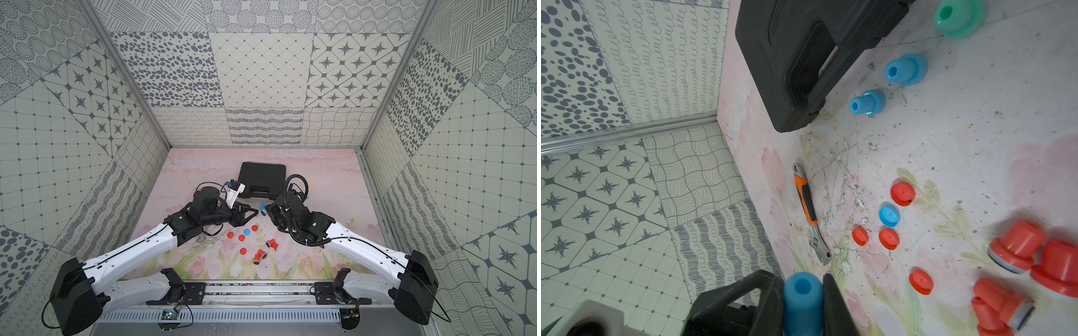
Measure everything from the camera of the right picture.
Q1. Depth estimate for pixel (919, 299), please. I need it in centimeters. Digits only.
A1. 27.3

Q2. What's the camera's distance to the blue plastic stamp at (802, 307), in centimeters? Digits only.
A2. 7.5

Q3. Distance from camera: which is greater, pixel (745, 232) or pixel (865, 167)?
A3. pixel (745, 232)

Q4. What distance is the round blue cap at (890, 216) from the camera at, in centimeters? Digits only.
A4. 27.3

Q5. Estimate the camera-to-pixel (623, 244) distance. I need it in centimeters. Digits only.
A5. 54.0

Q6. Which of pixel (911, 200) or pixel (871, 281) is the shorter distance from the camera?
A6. pixel (911, 200)

